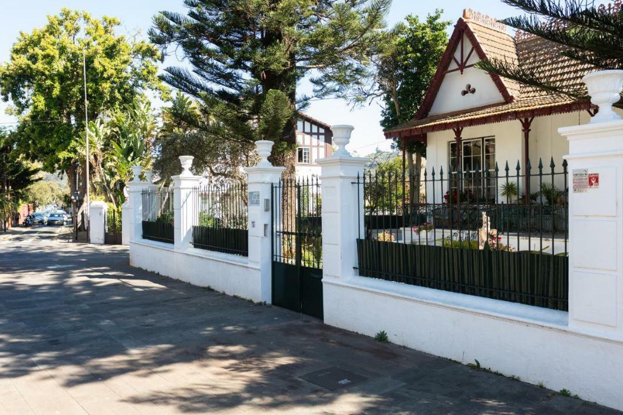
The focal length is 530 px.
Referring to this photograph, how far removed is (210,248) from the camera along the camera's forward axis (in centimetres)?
1057

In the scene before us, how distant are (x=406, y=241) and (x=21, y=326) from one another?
556 centimetres

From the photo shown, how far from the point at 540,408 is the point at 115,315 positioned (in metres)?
6.12

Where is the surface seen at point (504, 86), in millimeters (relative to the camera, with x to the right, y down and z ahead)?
(5423, -3421, 15074)

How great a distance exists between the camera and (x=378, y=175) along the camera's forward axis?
21.7 ft

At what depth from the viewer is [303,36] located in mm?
12086

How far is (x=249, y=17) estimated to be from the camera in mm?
12450

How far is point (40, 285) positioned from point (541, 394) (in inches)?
396

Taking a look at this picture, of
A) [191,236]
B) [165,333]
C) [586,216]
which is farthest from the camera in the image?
[191,236]

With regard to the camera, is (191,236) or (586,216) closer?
(586,216)

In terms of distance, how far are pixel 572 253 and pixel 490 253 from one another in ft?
3.21

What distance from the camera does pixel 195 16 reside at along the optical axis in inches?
511

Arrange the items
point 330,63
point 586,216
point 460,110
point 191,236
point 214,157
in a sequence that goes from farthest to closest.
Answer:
point 214,157 → point 460,110 → point 330,63 → point 191,236 → point 586,216

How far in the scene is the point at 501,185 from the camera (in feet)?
48.9

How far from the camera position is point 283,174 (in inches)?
499

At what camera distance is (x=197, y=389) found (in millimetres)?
5040

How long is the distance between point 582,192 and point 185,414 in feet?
12.8

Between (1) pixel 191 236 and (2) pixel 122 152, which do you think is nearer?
(1) pixel 191 236

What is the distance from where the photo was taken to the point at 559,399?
15.5 ft

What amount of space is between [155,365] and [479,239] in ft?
13.2

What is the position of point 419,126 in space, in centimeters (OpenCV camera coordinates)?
(327, -247, 1614)

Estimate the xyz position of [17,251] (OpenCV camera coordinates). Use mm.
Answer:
(-11033, 1651, 19352)
